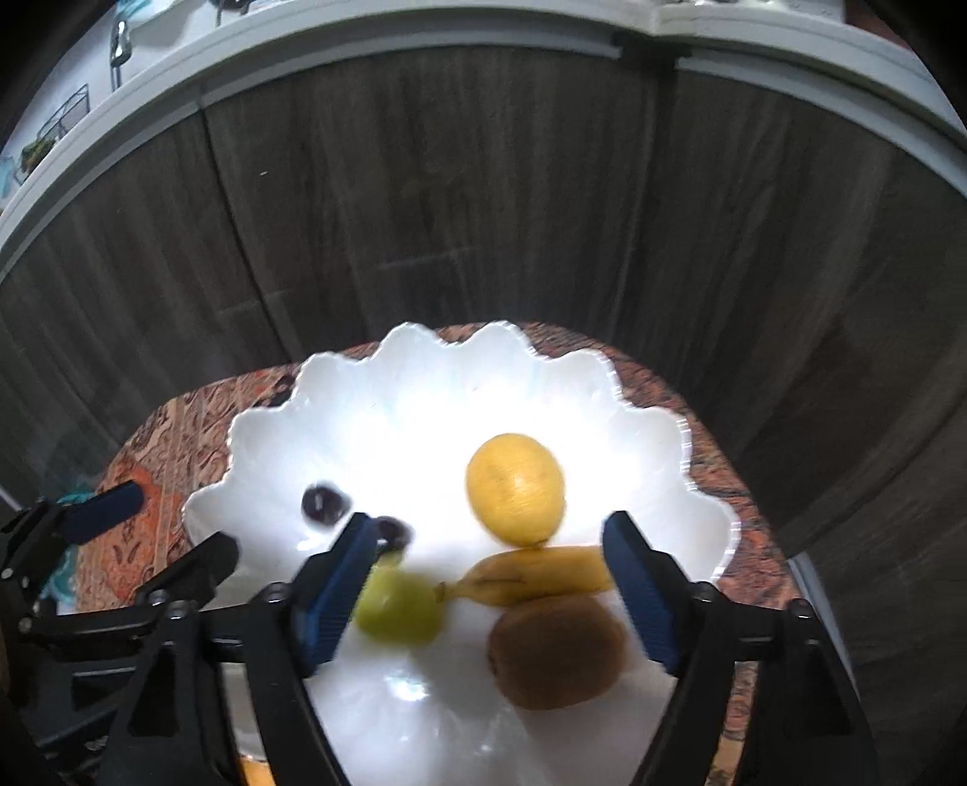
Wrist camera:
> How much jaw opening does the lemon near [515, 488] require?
I'd estimate 5.1 centimeters.
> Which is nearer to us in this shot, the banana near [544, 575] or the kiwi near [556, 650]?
Should be the kiwi.
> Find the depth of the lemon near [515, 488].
Roughly 17.8 centimeters.
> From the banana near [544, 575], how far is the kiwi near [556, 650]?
I'd say 4.5 centimeters.
